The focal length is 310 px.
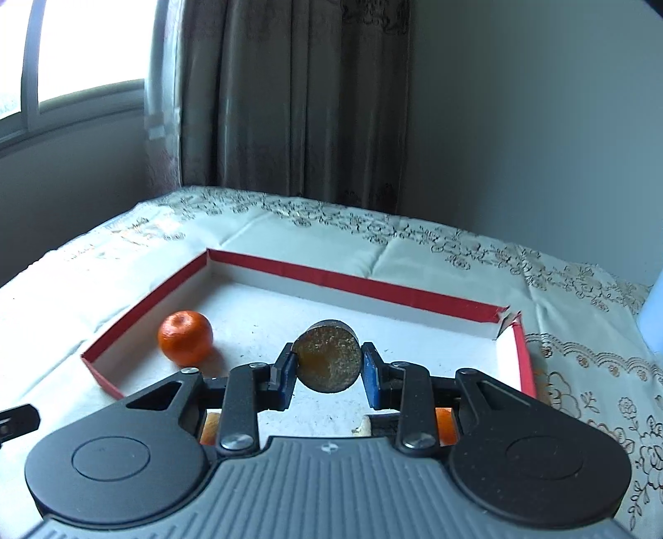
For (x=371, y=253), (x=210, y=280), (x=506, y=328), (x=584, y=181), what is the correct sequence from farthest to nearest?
(x=584, y=181) → (x=371, y=253) → (x=210, y=280) → (x=506, y=328)

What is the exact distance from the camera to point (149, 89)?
0.58 meters

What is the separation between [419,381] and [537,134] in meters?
1.03

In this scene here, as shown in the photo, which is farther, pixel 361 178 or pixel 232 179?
pixel 361 178

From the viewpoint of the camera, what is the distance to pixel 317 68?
2.381ft

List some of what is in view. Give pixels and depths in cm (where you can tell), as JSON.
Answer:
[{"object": "window", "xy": [83, 50]}, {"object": "red tray", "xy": [352, 280], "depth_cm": 28.8}, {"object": "orange", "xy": [185, 337], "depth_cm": 21.1}]

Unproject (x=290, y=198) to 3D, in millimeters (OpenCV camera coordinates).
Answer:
(-72, -147, 576)

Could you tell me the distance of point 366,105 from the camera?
96.6 centimetres

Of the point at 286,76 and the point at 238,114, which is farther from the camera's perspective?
the point at 286,76

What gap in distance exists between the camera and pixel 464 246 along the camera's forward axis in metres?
0.44

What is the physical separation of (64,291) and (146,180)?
544 mm

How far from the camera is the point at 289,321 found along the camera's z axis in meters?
0.28

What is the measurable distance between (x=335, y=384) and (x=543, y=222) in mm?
1016

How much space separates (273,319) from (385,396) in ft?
0.66

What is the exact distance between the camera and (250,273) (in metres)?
0.32

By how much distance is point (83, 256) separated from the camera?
0.36 metres

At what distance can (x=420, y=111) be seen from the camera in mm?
1021

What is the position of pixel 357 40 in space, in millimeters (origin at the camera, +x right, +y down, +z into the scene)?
(97, -797, 832)
